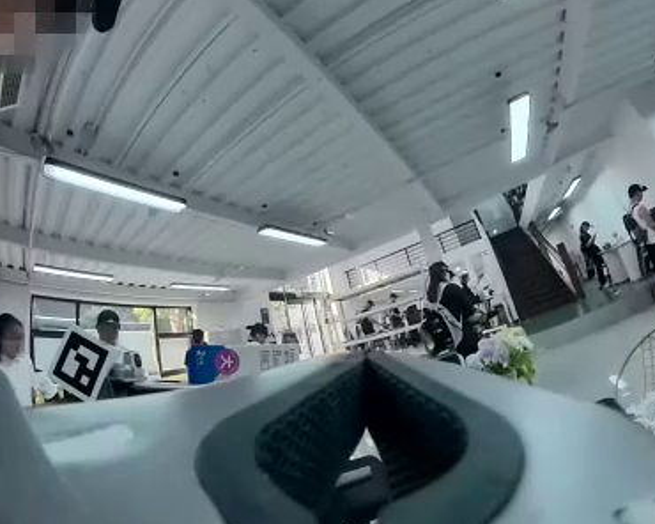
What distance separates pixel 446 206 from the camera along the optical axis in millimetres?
4207

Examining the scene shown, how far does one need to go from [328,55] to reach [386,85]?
580 mm

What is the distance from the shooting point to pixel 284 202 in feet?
11.04

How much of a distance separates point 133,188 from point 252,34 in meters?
1.48

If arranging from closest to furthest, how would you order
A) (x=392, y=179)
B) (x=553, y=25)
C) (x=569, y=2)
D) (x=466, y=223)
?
(x=569, y=2) → (x=553, y=25) → (x=392, y=179) → (x=466, y=223)

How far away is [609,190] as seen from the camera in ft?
9.65

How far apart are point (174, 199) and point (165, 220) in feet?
3.81

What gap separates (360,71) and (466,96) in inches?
45.04

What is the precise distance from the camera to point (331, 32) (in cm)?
134.4

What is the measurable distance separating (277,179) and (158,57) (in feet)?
5.62

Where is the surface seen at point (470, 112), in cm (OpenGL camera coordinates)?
(145.4, 152.9, -222.8)

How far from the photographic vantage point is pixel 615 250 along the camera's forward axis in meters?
3.21

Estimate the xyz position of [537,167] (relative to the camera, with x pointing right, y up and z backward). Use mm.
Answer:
(3338, 1438, -3292)

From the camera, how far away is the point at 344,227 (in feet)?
14.50

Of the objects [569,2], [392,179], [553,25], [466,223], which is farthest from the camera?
[466,223]

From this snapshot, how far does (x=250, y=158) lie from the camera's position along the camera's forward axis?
2.44m

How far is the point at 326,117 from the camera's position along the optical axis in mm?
2093

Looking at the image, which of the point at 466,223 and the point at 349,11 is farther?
the point at 466,223

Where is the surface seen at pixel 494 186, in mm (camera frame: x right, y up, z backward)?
(2790, 1209, -3799)

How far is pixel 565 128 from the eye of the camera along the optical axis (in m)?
2.36

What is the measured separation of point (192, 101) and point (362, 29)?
1.32m

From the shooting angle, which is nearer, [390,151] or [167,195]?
[167,195]

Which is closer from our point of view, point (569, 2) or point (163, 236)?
point (569, 2)
